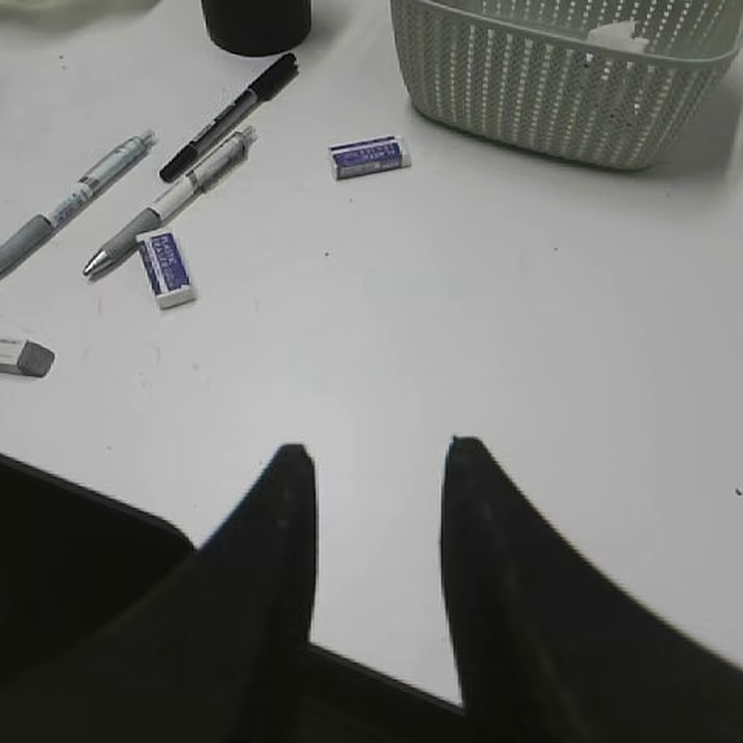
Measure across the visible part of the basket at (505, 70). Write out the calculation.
Actual size ≈ 17.9 cm
Edge pixels: (406, 84), (715, 84)
Size in pixels = 715 - 406 = 309 px
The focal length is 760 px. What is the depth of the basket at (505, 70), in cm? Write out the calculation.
Distance from the camera = focal length · actual size / size in pixels = 760 · 17.9 / 309 = 44.0 cm
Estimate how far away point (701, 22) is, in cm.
49.7
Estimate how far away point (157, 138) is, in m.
0.484
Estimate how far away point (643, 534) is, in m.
0.338
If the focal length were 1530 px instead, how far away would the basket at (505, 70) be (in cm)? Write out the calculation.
Distance from the camera = focal length · actual size / size in pixels = 1530 · 17.9 / 309 = 88.6 cm
